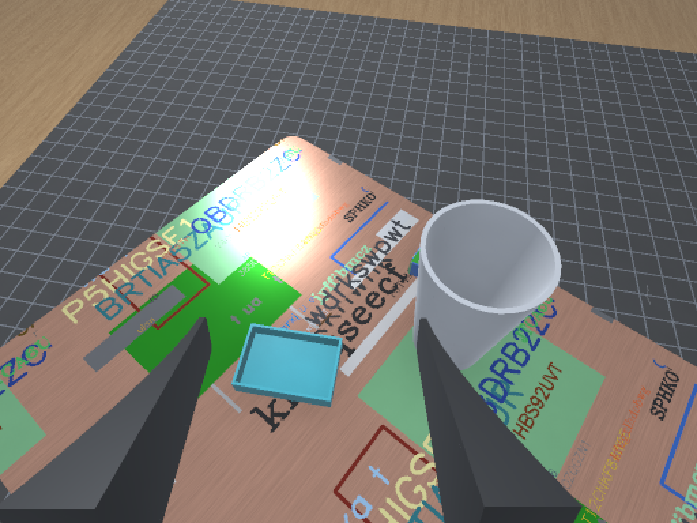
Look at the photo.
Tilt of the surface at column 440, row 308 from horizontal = 84°
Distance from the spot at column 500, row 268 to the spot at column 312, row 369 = 14.7 cm
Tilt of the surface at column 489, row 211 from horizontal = 83°
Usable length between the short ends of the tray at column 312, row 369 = 6.4 cm
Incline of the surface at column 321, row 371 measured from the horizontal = 0°
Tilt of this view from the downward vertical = 34°
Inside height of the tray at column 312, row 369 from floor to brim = 1.2 cm
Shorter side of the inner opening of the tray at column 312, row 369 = 4.2 cm
